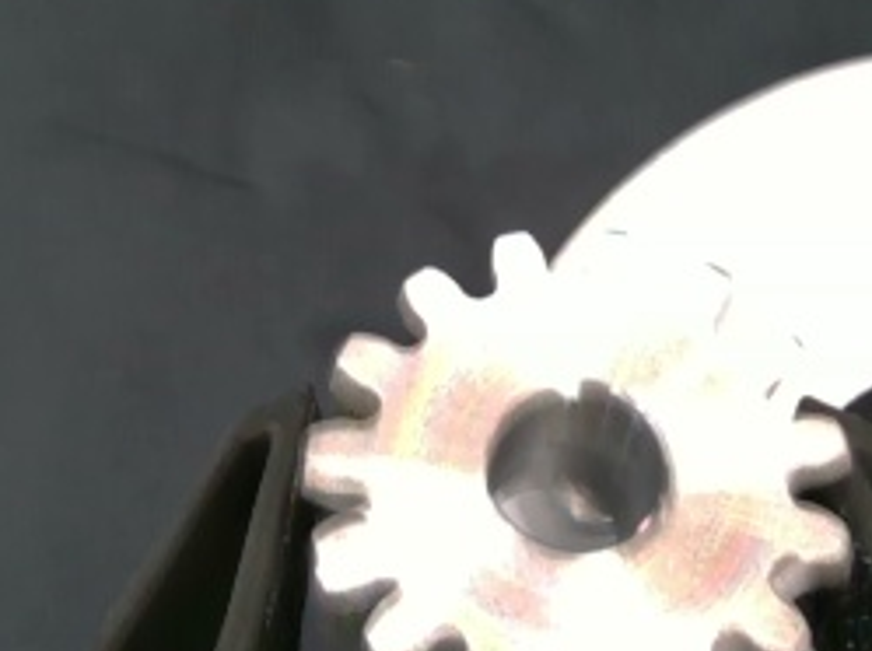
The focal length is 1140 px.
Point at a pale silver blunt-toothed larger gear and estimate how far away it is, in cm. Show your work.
Position in the image: (572, 537)
Edges: (305, 459), (848, 544)
Apparent size = sqrt((848 - 305)**2 + (544 - 459)**2) = 550 px
Actual size ~ 4.8 cm
Distance = focal length * actual size / apparent size = 1140 * 4.8 / 550 = 9.9 cm
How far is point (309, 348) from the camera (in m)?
0.169
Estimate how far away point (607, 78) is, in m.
0.165
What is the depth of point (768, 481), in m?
0.100
